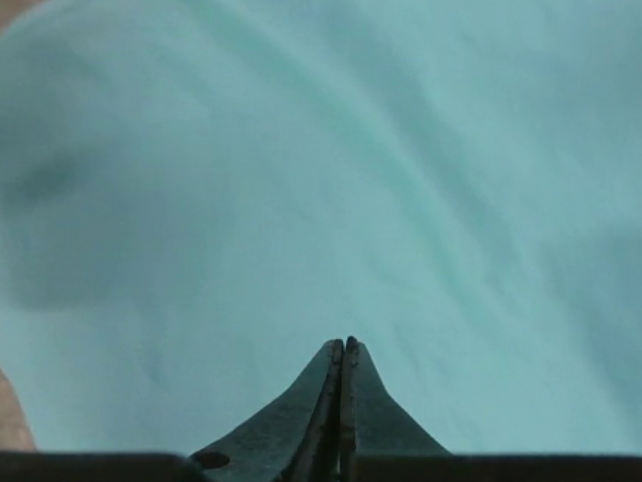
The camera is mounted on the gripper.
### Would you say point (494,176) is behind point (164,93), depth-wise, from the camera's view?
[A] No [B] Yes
[A]

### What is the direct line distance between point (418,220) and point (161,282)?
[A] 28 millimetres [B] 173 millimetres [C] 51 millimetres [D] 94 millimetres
[B]

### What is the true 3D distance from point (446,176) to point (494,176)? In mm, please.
22 millimetres.

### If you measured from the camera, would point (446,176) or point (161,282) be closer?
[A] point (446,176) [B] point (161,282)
[A]

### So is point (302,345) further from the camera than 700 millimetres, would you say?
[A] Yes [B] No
[B]

